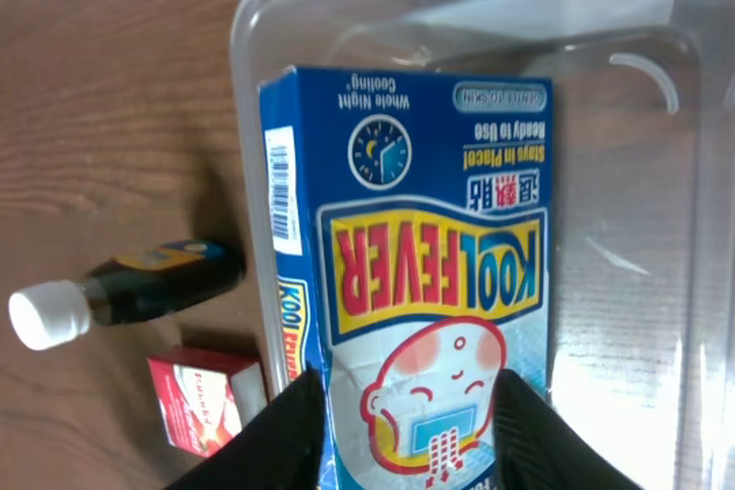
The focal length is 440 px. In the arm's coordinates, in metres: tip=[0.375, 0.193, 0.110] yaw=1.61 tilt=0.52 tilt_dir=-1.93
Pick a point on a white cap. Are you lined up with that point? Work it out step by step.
White cap: pixel (51, 317)
Going straight down, the gripper lands at: (494, 310)
Offset right in the picture ≈ -0.193 m
Offset up in the picture ≈ -0.025 m
Picture right, in the arm's axes = (cos(yaw), sin(yaw)) = (cos(1.61), sin(1.61)) = (-0.039, 0.999)
Picture up, in the arm's axes = (-sin(yaw), cos(yaw)) = (-0.999, -0.039)
Move = offset right * picture right + offset up * picture up = -0.193 * (-0.039, 0.999) + (-0.025) * (-0.999, -0.039) = (0.033, -0.192) m
New position = tip + move = (0.375, 0.193) + (0.033, -0.192) = (0.408, 0.001) m
Distance to move = sqrt(0.033^2 + (-0.192)^2) = 0.195 m
Lined up (within 0.02 m)? 0.195 >= 0.02, so no
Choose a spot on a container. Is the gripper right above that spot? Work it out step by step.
Container: pixel (692, 79)
Going straight down, the gripper lands at: (494, 310)
Offset right in the picture ≈ 0.051 m
Offset up in the picture ≈ 0.077 m
Picture right, in the arm's axes = (cos(yaw), sin(yaw)) = (cos(1.61), sin(1.61)) = (-0.039, 0.999)
Picture up, in the arm's axes = (-sin(yaw), cos(yaw)) = (-0.999, -0.039)
Move = offset right * picture right + offset up * picture up = 0.051 * (-0.039, 0.999) + 0.077 * (-0.999, -0.039) = (-0.079, 0.048) m
New position = tip + move = (0.375, 0.193) + (-0.079, 0.048) = (0.296, 0.241) m
Distance to move = sqrt((-0.079)^2 + 0.048^2) = 0.092 m
Lined up (within 0.02 m)? 0.092 >= 0.02, so no
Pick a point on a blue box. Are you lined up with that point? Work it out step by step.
Blue box: pixel (410, 157)
Going straight down, the gripper lands at: (494, 310)
Offset right in the picture ≈ -0.017 m
Offset up in the picture ≈ 0.051 m
Picture right, in the arm's axes = (cos(yaw), sin(yaw)) = (cos(1.61), sin(1.61)) = (-0.039, 0.999)
Picture up, in the arm's axes = (-sin(yaw), cos(yaw)) = (-0.999, -0.039)
Move = offset right * picture right + offset up * picture up = -0.017 * (-0.039, 0.999) + 0.051 * (-0.999, -0.039) = (-0.050, -0.019) m
New position = tip + move = (0.375, 0.193) + (-0.050, -0.019) = (0.325, 0.174) m
Distance to move = sqrt((-0.050)^2 + (-0.019)^2) = 0.053 m
Lined up (within 0.02 m)? 0.053 >= 0.02, so no
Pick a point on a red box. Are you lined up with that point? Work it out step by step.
Red box: pixel (208, 383)
Going straight down, the gripper lands at: (494, 310)
Offset right in the picture ≈ -0.196 m
Offset up in the picture ≈ -0.100 m
Picture right, in the arm's axes = (cos(yaw), sin(yaw)) = (cos(1.61), sin(1.61)) = (-0.039, 0.999)
Picture up, in the arm's axes = (-sin(yaw), cos(yaw)) = (-0.999, -0.039)
Move = offset right * picture right + offset up * picture up = -0.196 * (-0.039, 0.999) + (-0.100) * (-0.999, -0.039) = (0.108, -0.192) m
New position = tip + move = (0.375, 0.193) + (0.108, -0.192) = (0.483, 0.001) m
Distance to move = sqrt(0.108^2 + (-0.192)^2) = 0.220 m
Lined up (within 0.02 m)? 0.220 >= 0.02, so no
